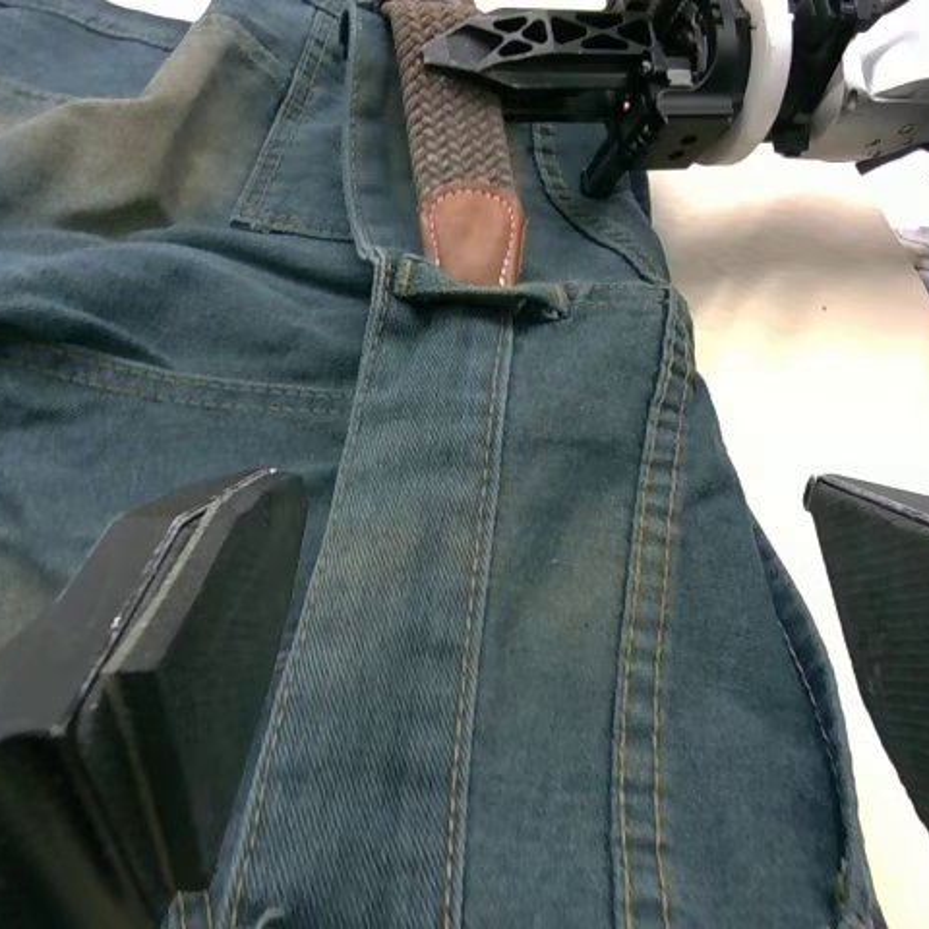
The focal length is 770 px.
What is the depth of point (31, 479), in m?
0.16
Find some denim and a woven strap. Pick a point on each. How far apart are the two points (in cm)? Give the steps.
Denim: at (552, 707), depth ≈ 16.7 cm
Woven strap: at (471, 213), depth ≈ 22.9 cm
Difference in the image plane ≈ 13.0 cm
Depth difference = 22.9 − 16.7 = 6.2 cm
Straight-line distance = √(difference in the image plane² + depth difference²) = √(13.0² + 6.2²) = 14.4 cm
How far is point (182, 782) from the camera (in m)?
0.06
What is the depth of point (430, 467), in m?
0.19
